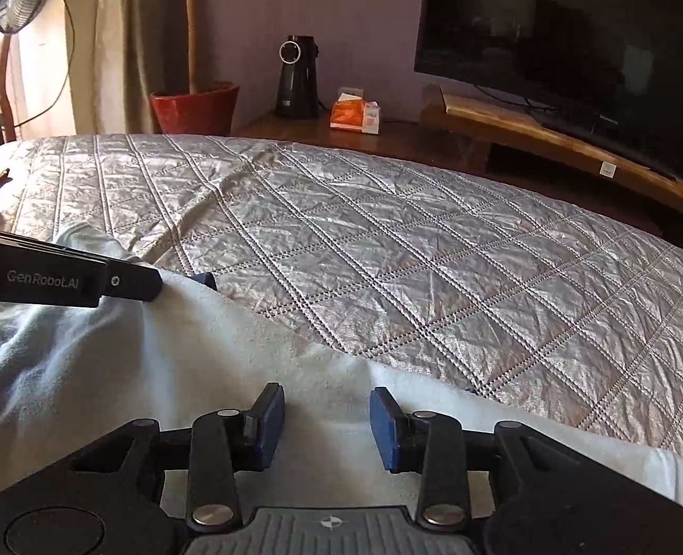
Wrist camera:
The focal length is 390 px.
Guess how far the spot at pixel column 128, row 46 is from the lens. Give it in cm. 89.3 cm
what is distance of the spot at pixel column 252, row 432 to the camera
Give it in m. 0.090 m
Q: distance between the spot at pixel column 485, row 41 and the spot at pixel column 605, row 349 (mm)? 880 mm
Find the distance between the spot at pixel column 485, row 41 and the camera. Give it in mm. 799 mm
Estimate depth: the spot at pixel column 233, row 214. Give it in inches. 12.3 in
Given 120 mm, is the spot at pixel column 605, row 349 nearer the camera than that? No
